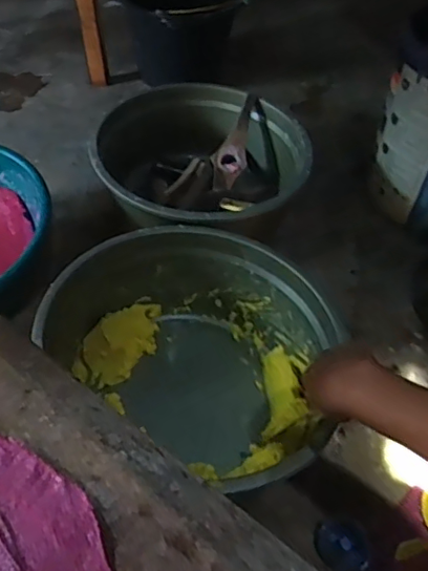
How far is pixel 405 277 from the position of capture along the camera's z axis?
42.45 inches

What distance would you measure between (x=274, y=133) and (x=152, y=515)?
851 mm

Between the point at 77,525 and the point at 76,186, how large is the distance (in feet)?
2.779

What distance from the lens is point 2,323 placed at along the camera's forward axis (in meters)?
0.637

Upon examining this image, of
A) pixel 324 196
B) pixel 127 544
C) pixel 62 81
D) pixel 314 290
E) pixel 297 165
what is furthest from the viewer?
pixel 62 81

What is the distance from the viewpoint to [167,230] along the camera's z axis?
0.958 meters

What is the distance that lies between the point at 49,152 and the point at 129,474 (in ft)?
3.127

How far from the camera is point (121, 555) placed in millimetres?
488

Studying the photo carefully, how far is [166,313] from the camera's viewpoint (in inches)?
41.11

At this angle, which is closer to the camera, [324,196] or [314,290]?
[314,290]

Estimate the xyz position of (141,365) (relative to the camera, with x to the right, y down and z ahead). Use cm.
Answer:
(-12.1, 12.3, 98.2)

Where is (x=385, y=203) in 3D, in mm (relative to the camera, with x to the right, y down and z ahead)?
(328, -167, 1179)

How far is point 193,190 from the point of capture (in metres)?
1.109

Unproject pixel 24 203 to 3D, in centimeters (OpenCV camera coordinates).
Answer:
(-35.7, -15.6, 106.8)

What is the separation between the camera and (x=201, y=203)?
109.0cm

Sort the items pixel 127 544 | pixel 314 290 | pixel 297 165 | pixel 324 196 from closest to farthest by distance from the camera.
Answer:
pixel 127 544 < pixel 314 290 < pixel 297 165 < pixel 324 196

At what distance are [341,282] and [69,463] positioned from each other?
700 millimetres

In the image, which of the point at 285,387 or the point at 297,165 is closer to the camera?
the point at 285,387

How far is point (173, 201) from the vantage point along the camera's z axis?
1.076 meters

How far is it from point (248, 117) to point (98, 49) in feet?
1.610

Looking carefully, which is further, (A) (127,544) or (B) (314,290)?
(B) (314,290)

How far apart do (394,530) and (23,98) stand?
1.205 meters

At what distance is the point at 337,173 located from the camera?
48.52 inches
